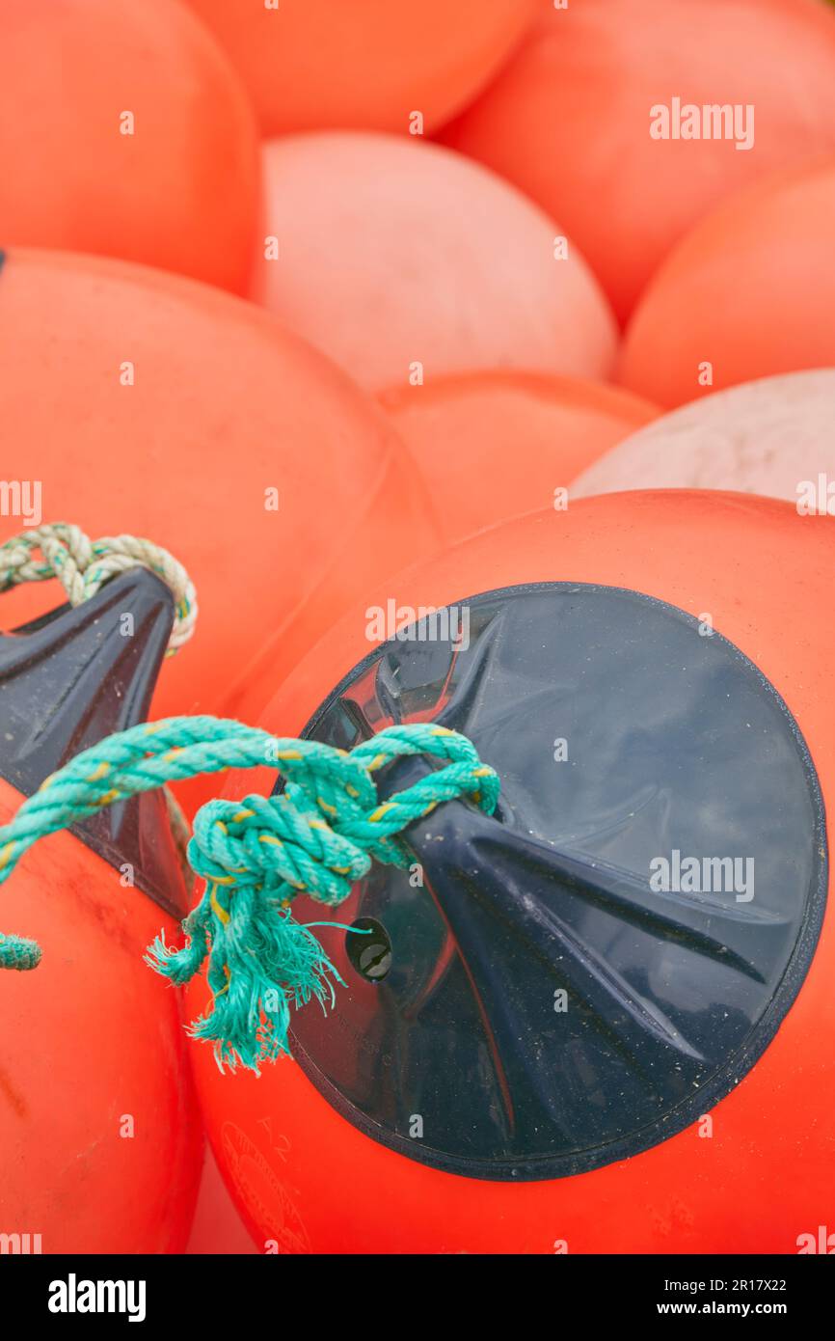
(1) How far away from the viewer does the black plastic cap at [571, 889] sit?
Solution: The camera is 33.7 in from the black plastic cap at [571, 889].
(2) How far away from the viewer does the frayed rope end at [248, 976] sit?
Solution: The camera is 34.0 in from the frayed rope end at [248, 976].
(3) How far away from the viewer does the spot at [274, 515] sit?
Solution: The camera is 49.2 in from the spot at [274, 515].
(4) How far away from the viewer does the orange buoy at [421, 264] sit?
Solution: The camera is 68.9 in from the orange buoy at [421, 264].
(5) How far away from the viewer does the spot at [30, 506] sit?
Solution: The camera is 47.5 in from the spot at [30, 506].
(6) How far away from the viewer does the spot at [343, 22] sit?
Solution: The camera is 71.7 in from the spot at [343, 22].
